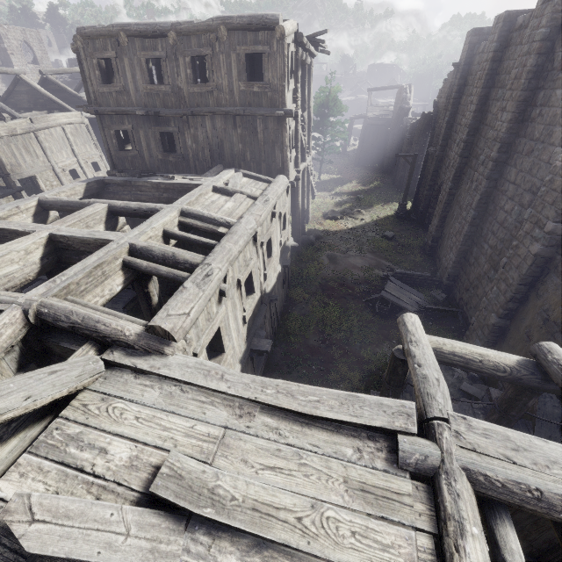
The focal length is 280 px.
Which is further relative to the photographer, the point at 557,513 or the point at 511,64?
the point at 511,64

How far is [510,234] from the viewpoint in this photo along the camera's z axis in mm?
9898

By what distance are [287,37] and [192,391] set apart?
43.3ft

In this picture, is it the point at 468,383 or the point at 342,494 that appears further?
the point at 468,383

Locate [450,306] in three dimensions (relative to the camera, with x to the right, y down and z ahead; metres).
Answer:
(8.06, 1.23, 13.34)

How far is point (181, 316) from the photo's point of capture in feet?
14.5

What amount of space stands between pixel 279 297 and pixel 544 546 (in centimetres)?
922

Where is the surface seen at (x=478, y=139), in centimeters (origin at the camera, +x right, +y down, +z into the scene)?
(964, -693, 1373)

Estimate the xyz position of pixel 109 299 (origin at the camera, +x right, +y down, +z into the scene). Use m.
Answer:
(-3.44, 0.38, 5.63)

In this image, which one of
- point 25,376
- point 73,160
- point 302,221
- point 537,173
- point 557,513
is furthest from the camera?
point 73,160

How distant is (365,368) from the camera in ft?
33.6

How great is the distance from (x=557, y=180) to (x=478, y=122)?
8568 mm

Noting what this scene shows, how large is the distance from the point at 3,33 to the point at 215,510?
62.9m

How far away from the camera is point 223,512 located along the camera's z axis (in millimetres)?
2635

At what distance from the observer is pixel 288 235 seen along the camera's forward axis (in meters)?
12.6

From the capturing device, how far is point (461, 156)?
48.4 feet

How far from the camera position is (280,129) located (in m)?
12.1

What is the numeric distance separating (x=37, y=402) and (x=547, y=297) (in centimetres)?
1102

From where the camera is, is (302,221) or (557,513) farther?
(302,221)

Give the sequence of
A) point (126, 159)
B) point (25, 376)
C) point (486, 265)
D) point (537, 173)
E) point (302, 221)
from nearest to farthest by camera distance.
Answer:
point (25, 376) < point (537, 173) < point (486, 265) < point (126, 159) < point (302, 221)

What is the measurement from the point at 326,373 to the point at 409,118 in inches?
1083

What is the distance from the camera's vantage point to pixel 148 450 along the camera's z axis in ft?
10.4

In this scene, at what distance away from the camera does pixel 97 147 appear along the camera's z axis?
24.8 meters
